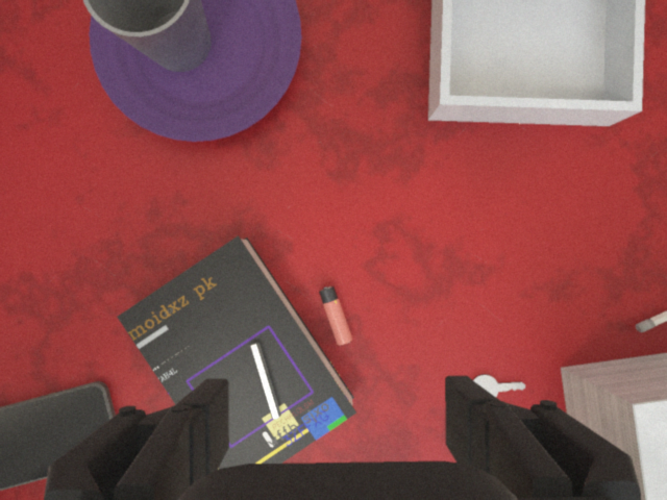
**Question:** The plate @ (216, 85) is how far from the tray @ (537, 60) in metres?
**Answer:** 0.287

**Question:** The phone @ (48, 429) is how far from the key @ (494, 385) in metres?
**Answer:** 0.393

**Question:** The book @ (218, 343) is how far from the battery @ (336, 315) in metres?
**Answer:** 0.100

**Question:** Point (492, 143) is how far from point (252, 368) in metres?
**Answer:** 0.286

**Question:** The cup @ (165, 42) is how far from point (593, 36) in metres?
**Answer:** 0.363

